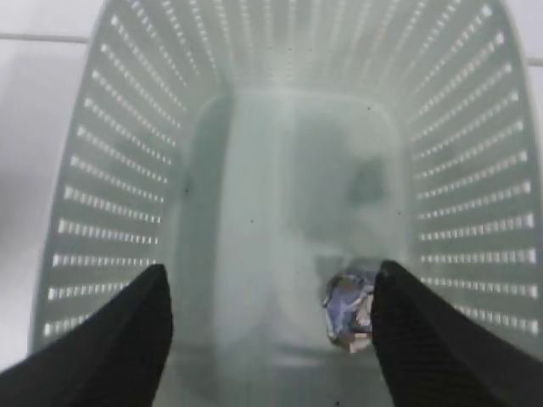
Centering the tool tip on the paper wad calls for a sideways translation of 3.9 cm to the right.
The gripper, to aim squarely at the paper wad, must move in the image down.
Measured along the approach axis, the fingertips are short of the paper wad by 5.4 cm.
